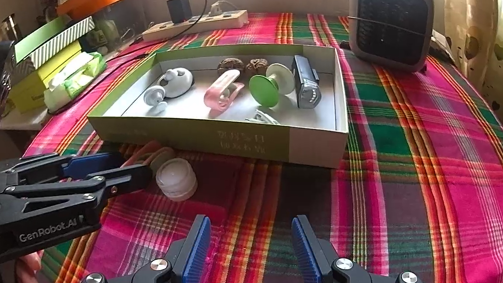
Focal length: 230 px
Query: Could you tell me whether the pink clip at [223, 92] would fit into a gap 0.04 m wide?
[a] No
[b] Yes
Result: b
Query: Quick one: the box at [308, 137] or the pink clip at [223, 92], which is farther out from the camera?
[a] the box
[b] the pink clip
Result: b
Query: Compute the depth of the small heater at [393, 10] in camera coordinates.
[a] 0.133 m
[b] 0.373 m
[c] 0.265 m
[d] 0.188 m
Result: d
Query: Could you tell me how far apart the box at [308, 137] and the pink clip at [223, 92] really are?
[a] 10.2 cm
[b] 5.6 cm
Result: a
